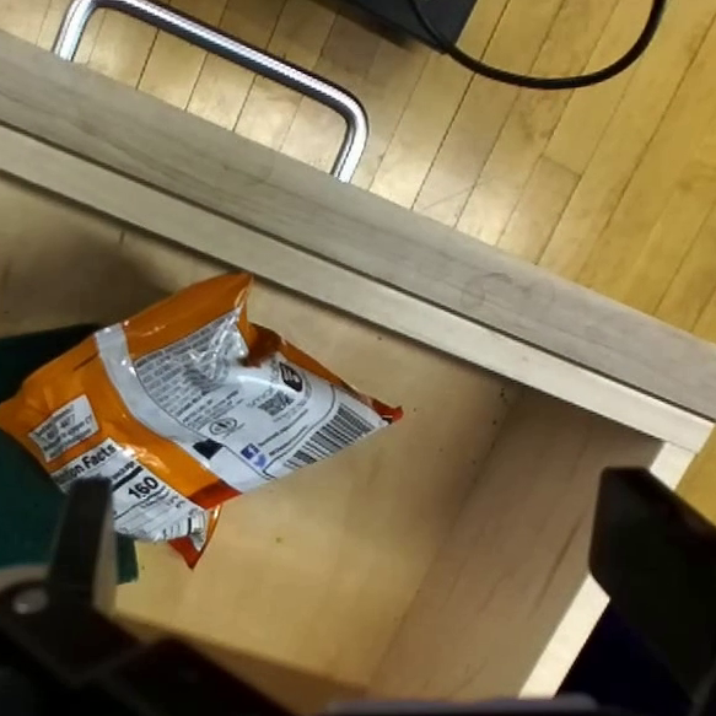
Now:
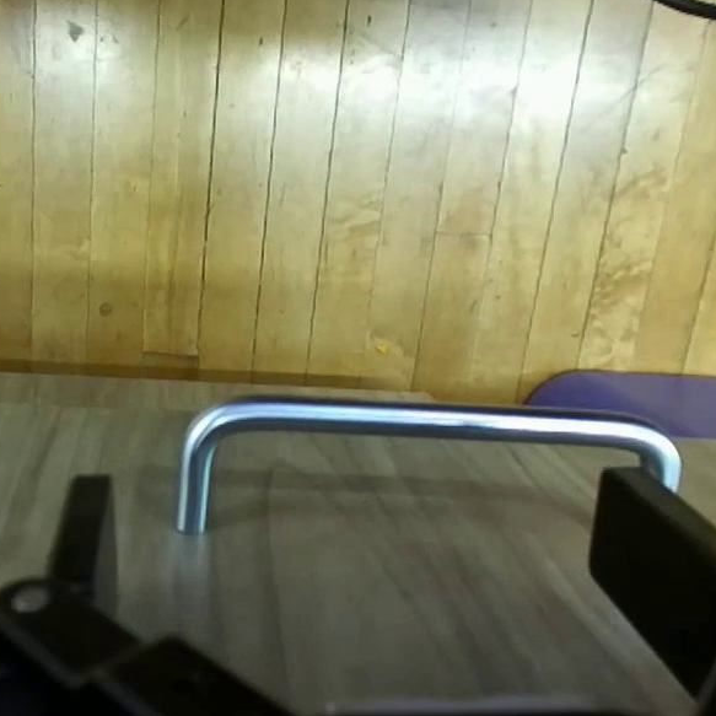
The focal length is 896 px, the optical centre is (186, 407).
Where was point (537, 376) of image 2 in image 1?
hidden
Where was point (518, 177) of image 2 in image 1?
hidden
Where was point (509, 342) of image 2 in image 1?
hidden
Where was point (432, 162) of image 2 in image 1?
hidden
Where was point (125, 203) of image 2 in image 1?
hidden
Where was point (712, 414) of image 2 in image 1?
hidden
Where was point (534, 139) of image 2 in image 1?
[387, 201]
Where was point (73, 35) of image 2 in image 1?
out of view
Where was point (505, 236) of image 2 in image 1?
hidden
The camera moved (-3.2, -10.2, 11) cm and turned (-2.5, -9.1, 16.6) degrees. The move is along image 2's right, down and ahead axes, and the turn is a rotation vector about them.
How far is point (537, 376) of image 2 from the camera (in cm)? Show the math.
In image 1: hidden, so can't triangulate
Estimated depth ≈ 95.6 cm
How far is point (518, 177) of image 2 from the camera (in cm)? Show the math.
In image 1: hidden, so can't triangulate
Estimated depth ≈ 89.4 cm
